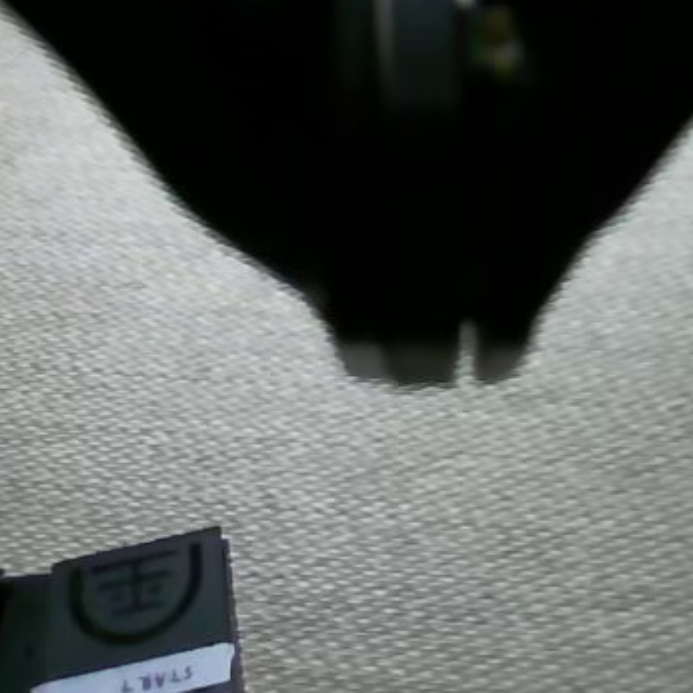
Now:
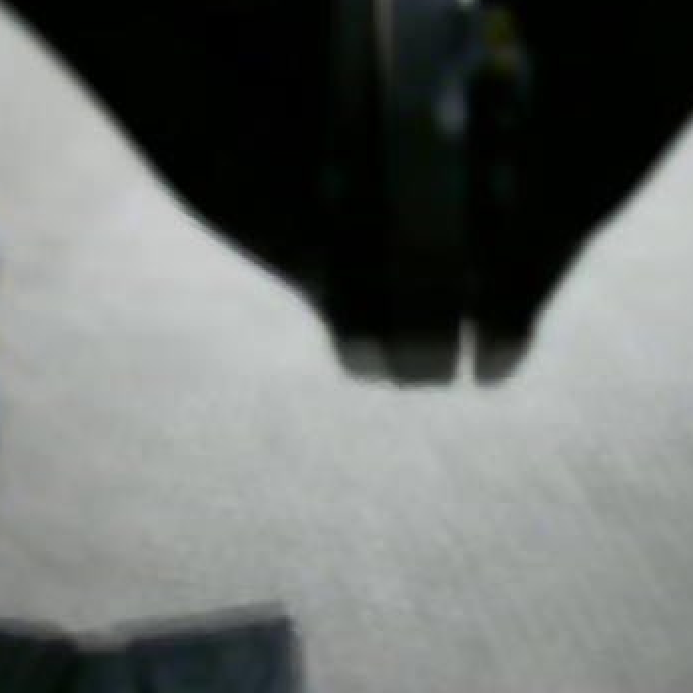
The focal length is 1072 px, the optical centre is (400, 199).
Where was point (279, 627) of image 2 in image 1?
[208, 541]
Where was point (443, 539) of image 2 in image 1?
[367, 445]
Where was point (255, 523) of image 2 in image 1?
[183, 447]
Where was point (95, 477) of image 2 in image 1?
[20, 417]
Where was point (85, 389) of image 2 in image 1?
[4, 334]
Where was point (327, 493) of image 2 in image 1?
[252, 413]
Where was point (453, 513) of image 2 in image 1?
[375, 421]
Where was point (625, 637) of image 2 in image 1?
[542, 518]
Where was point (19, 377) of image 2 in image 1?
out of view
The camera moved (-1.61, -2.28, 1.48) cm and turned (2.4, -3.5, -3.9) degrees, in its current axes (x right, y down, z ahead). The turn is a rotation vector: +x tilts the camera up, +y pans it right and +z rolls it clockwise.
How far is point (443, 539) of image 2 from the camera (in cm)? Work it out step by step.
Match in image 1: (367, 445)
Lens distortion: small
With the camera's turn undone = (367, 445) rotated by (-2.4, 3.5, 3.9) degrees = (414, 492)
Disparity in y = 492 - 539 = -47 px
Pixels from centre = 492 - 199 = 293 px
Depth = (focal length × move down - pixels from centre × move ahead) / disparity = (1072 × (-2.28) - 293 × 1.48) / (-47) = (-2444.16 - 433.64) / (-47) = -2877.8 / (-47) = 61.2 cm
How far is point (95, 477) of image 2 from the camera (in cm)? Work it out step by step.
Match in image 1: (20, 417)
Lens distortion: small
With the camera's turn undone = (20, 417) rotated by (-2.4, 3.5, 3.9) degrees = (74, 435)
Disparity in y = 435 - 477 = -42 px
Pixels from centre = 435 - 199 = 236 px
Depth = (focal length × move down - pixels from centre × move ahead) / disparity = (1072 × (-2.28) - 236 × 1.48) / (-42) = (-2444.16 - 349.28) / (-42) = -2793.44 / (-42) = 66.5 cm
